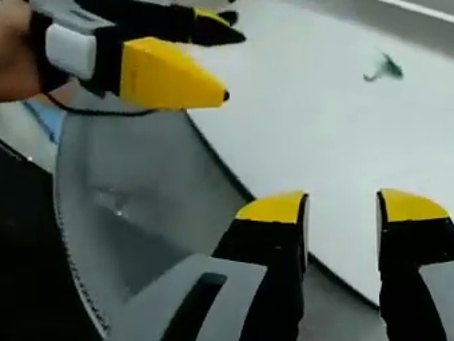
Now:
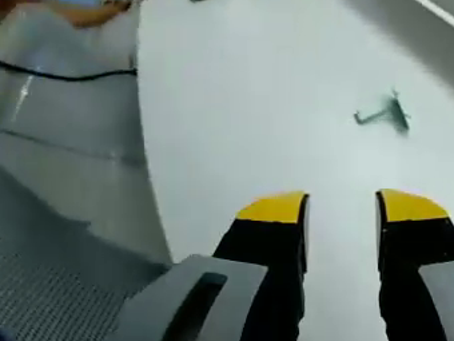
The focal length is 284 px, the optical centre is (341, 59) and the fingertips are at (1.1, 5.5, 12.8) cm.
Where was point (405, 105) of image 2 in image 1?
[396, 61]
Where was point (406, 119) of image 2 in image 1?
[399, 69]
